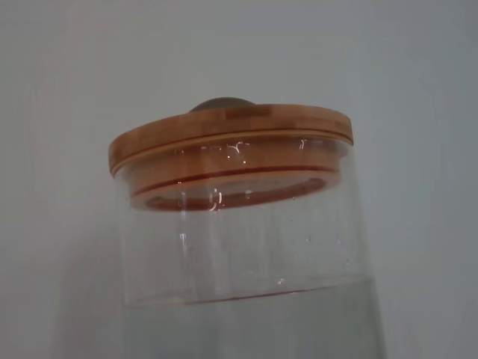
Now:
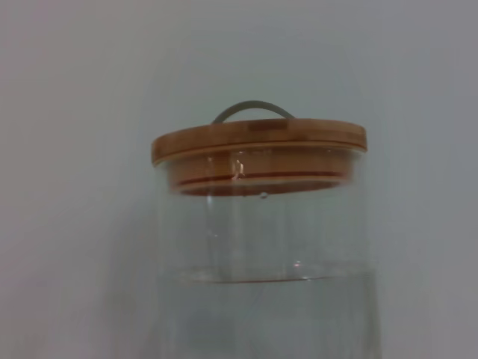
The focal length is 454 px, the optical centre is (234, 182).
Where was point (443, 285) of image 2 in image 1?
[424, 295]
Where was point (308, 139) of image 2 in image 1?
[294, 127]
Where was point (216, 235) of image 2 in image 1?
[190, 250]
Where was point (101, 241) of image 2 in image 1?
[51, 271]
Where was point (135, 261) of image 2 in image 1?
[93, 291]
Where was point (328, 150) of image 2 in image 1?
[317, 141]
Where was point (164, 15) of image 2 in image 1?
[116, 17]
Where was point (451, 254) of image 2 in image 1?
[430, 262]
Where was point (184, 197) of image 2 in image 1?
[151, 208]
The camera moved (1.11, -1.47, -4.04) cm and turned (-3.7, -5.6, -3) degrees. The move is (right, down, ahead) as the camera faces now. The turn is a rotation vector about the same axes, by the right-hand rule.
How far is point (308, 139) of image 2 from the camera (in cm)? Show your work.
Match in image 1: (294, 127)
Lens distortion: small
With the camera's turn undone = (294, 127) rotated by (3.7, 5.6, 3) degrees = (344, 100)
Disparity in y = 100 − 139 = -39 px
Pixels from centre = 100 − 182 = -82 px
Depth = (focal length × move down − pixels from centre × move ahead) / disparity = (454 × (-1.47) − (-82) × (-4.04)) / (-39) = (-667.38 − 331.28) / (-39) = -998.66 / (-39) = 25.6 cm
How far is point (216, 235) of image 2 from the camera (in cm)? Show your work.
Match in image 1: (190, 250)
Lens distortion: small
With the camera's turn undone = (190, 250) rotated by (3.7, 5.6, 3) degrees = (232, 219)
Disparity in x = 232 − 216 = 16 px
Pixels from centre = 232 − 234 = -2 px
Depth = (focal length × move right − pixels from centre × move ahead) / disparity = (454 × 1.11 − (-2) × (-4.04)) / 16 = (503.94 − 8.08) / 16 = 495.86 / 16 = 31.0 cm
